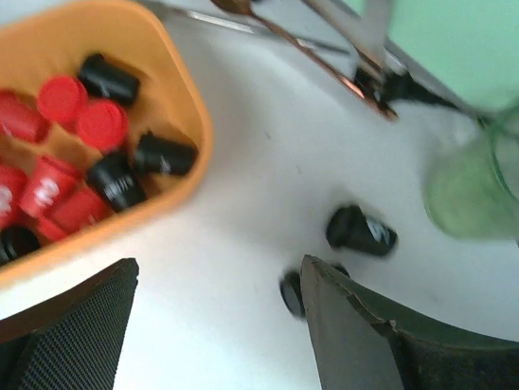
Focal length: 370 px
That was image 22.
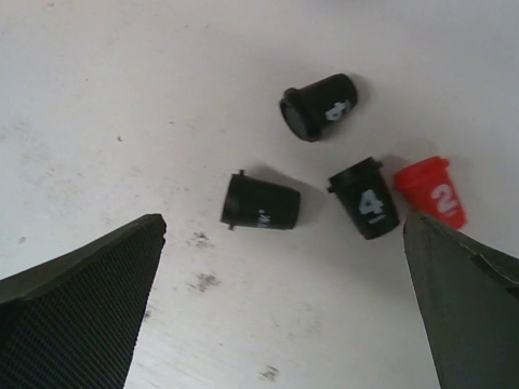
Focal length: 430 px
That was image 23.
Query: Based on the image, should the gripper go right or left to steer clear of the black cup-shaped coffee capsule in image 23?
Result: left
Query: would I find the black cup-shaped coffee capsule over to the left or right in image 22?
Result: left
